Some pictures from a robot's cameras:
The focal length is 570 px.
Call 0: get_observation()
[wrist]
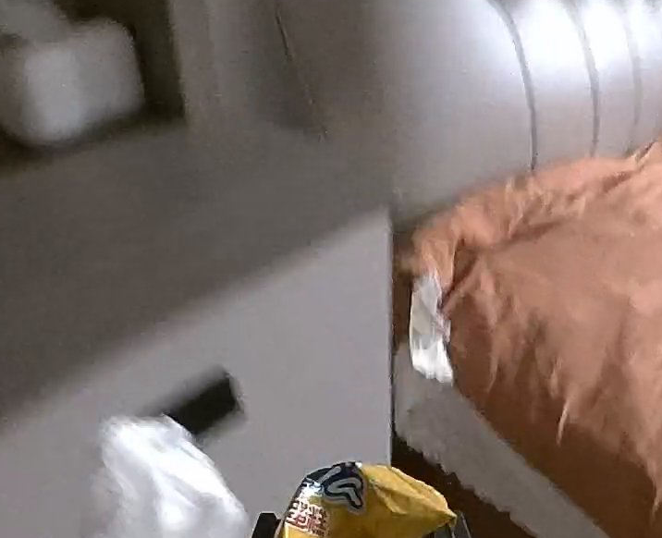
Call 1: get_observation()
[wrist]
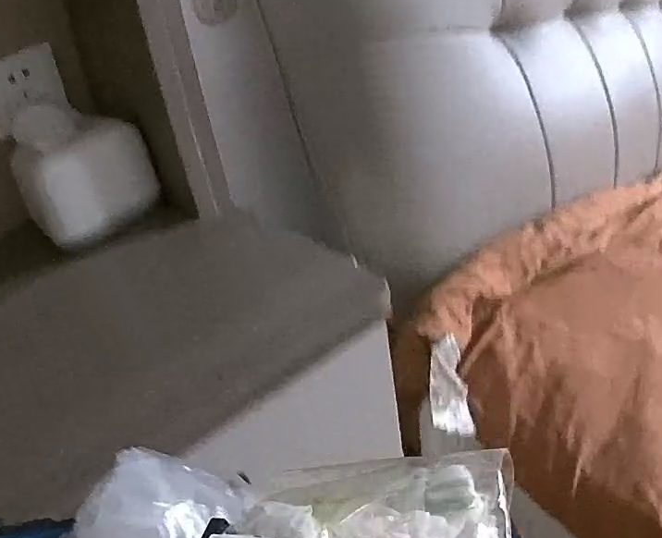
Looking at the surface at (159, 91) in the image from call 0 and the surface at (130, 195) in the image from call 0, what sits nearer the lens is the surface at (130, 195) in the image from call 0.
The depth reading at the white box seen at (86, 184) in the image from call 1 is 0.456 meters.
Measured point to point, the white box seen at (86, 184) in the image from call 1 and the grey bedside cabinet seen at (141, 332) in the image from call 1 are 0.177 meters apart.
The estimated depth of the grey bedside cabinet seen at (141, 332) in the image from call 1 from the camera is 0.355 meters.
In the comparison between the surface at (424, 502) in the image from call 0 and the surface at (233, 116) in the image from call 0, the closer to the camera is the surface at (424, 502) in the image from call 0.
